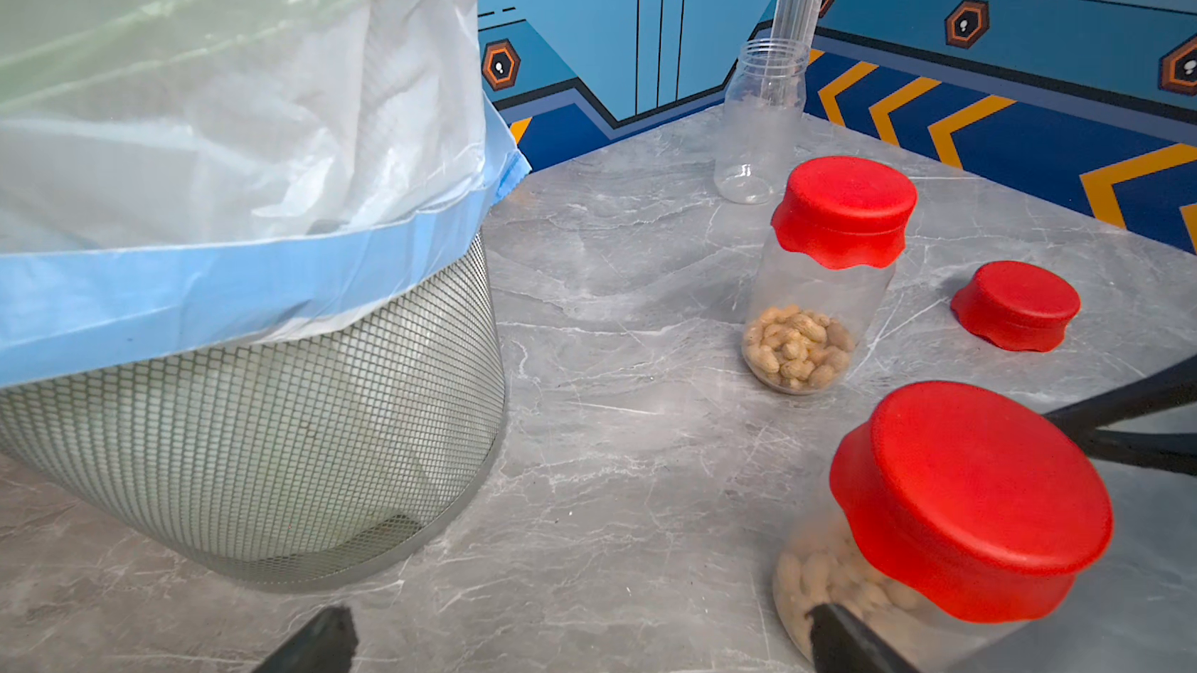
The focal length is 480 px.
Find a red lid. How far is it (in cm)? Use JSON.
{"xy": [972, 497], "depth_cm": 14.5}
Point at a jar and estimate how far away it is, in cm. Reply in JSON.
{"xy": [839, 221], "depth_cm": 25.0}
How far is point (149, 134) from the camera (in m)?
0.10
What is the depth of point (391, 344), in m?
0.18
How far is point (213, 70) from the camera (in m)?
0.10
